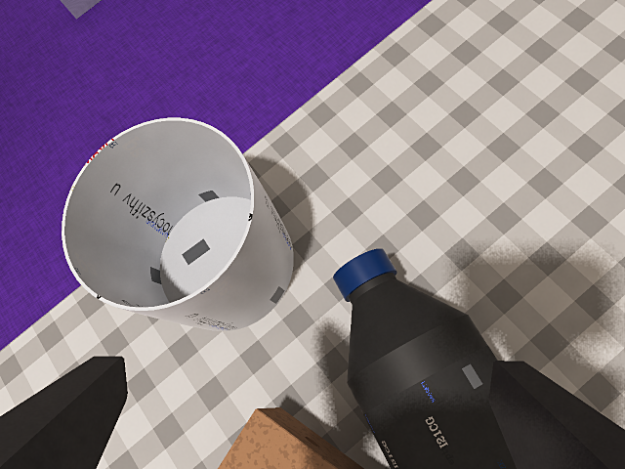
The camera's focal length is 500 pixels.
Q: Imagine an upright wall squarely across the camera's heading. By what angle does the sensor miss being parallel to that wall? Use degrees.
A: 69°
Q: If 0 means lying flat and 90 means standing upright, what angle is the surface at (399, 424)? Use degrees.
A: 36°
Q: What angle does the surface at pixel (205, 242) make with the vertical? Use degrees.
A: 90°
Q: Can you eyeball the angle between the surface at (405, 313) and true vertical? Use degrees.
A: 55°
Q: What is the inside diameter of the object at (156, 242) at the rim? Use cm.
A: 9 centimeters
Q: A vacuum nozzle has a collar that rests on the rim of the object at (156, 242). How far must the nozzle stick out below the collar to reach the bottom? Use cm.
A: 9 centimeters
